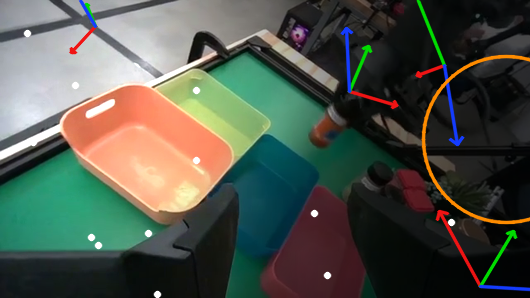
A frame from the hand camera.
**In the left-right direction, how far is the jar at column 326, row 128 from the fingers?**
right by 8.8 centimeters

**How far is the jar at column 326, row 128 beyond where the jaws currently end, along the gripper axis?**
about 34.0 centimeters

